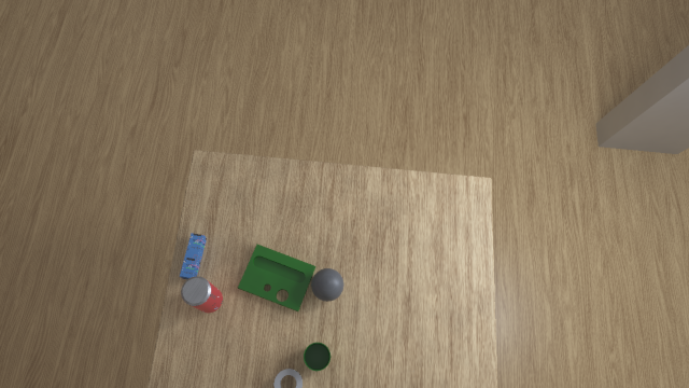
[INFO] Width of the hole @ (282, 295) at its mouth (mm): 26 mm
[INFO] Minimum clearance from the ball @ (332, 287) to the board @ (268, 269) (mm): 9 mm
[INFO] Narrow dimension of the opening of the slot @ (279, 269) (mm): 23 mm
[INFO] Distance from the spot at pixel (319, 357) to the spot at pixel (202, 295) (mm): 269 mm
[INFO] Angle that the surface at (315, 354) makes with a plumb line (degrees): 90°
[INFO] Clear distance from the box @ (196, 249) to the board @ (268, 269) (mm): 90 mm
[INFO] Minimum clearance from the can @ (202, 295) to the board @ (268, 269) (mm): 34 mm
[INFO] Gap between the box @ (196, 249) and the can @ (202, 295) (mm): 24 mm
